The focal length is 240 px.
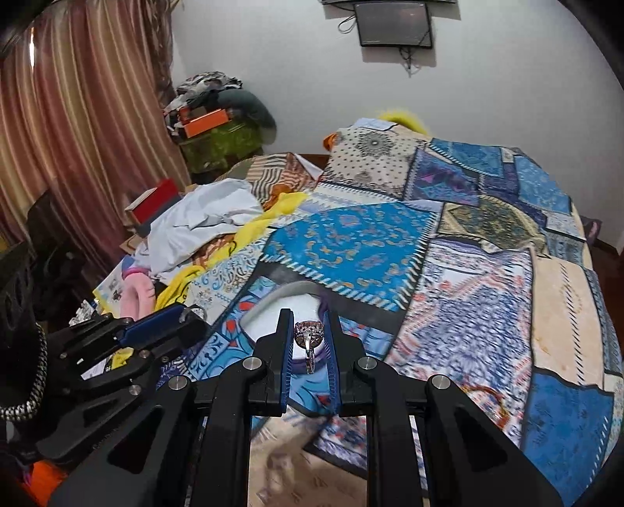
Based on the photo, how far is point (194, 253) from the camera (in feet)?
2.18

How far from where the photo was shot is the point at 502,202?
14.64 inches

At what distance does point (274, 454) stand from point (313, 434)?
3.7 cm

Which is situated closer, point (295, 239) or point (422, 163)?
point (295, 239)

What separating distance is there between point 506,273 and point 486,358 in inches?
4.82

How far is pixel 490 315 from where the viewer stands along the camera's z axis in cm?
18.1

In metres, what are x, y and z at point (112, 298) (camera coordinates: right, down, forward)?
(-0.692, 0.146, 0.660)

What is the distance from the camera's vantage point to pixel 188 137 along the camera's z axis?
1243 millimetres

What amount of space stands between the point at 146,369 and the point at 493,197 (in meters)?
0.59

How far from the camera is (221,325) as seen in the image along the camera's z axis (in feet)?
0.95

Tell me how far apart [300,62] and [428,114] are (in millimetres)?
845

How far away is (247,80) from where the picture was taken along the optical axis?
1.37 m

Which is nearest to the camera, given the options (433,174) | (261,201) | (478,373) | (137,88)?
(478,373)

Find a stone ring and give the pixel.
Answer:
[309, 337]

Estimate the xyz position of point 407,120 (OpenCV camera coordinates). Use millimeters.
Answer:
(609, -808, 1155)

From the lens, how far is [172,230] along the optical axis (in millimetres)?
720

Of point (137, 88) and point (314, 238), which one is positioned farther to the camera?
point (137, 88)

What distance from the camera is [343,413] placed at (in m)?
0.07
